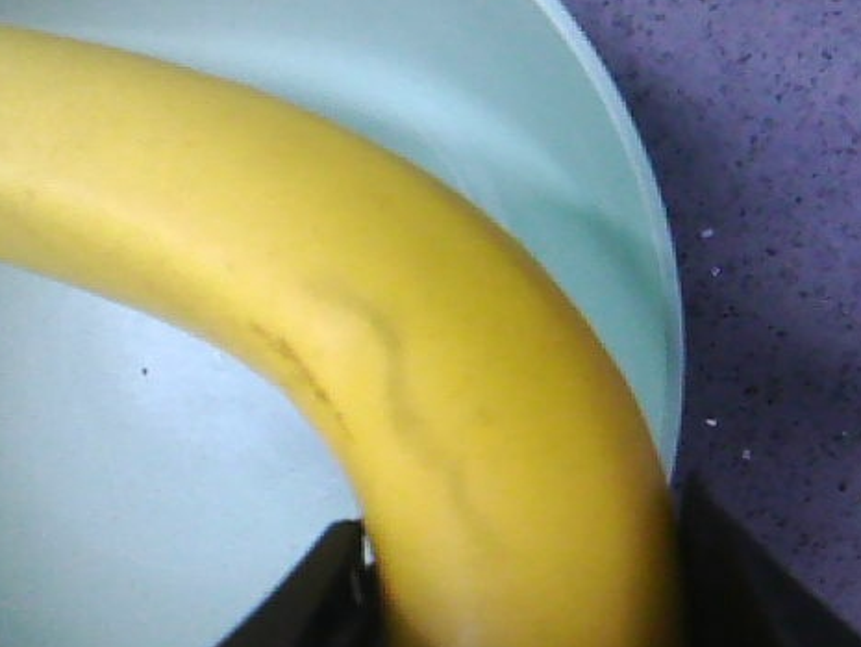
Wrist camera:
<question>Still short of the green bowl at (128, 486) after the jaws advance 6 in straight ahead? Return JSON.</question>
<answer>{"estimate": false}</answer>
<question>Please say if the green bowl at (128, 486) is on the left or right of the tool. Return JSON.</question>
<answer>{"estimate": "left"}</answer>
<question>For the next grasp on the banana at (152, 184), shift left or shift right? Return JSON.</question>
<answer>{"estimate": "left"}</answer>
